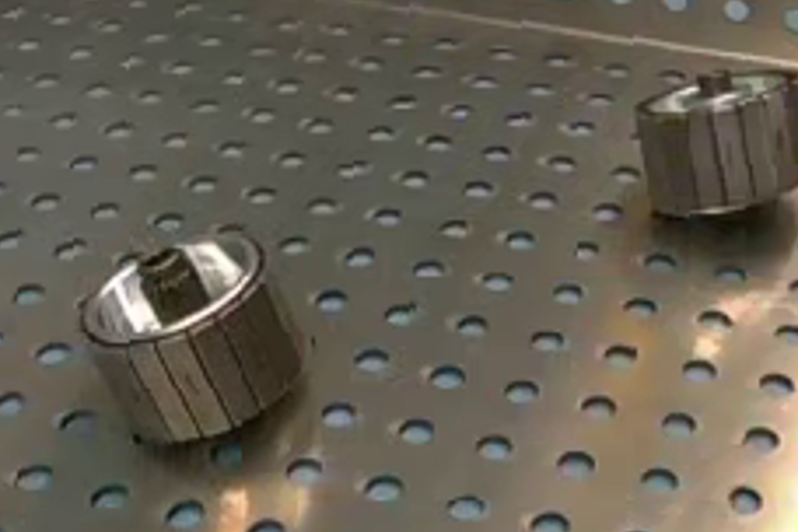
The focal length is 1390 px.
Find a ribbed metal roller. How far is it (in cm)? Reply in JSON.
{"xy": [729, 145], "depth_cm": 28.0}
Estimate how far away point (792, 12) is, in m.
0.35
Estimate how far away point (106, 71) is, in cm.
34.6
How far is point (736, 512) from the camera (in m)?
0.24
